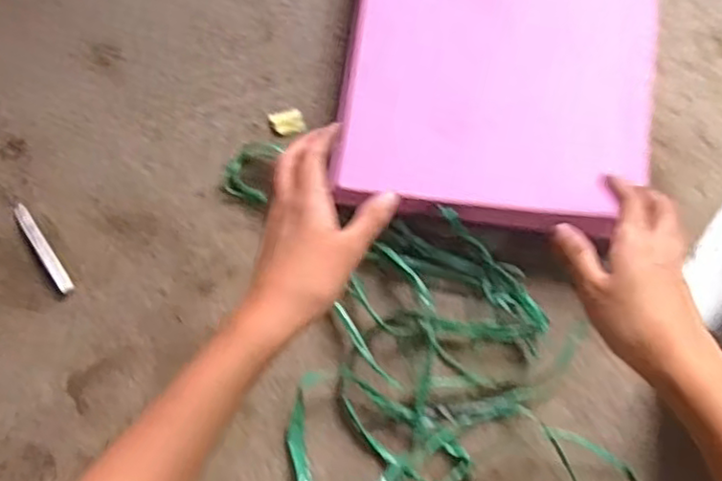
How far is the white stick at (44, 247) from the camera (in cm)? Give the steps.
Opposite edges: (14, 205), (69, 295)
Physical size: about 8.8 cm
Apparent size = sqrt((69 - 14)^2 + (295 - 205)^2) = 105 px
Focal length: about 670 px
Depth = focal length * physical size / apparent size = 670 * 8.8 / 105 = 56.2 cm
